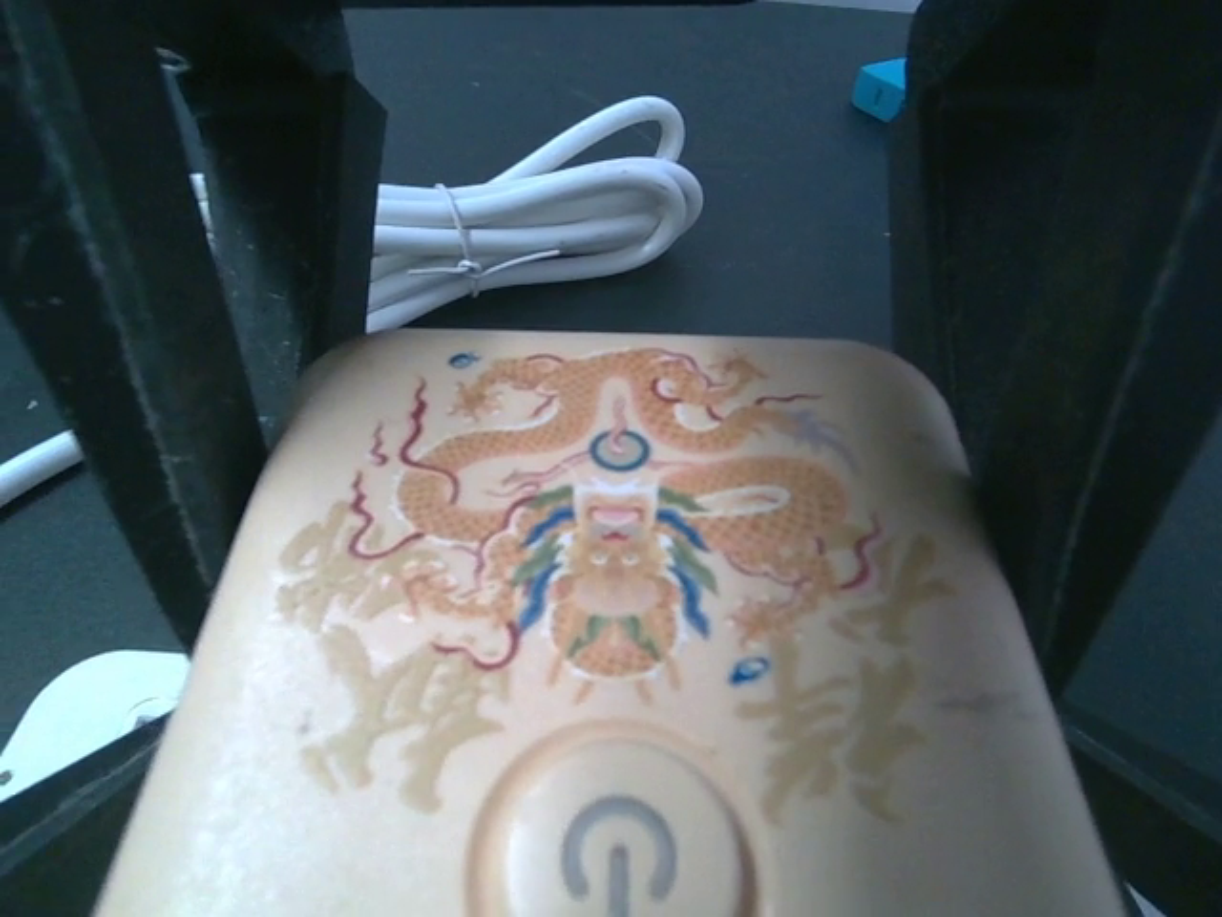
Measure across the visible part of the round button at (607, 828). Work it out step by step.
Actual size: about 1.4 cm
Opposite edges: (489, 828), (739, 828)
Apparent size = 739 - 489 = 250 px
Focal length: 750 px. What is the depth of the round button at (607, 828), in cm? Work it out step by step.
Distance = focal length * actual size / apparent size = 750 * 1.4 / 250 = 4.2 cm
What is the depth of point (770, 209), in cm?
27.5
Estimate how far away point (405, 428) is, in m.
0.059
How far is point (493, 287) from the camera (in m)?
0.226
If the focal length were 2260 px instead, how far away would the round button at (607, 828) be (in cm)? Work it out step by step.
Distance = focal length * actual size / apparent size = 2260 * 1.4 / 250 = 12.7 cm
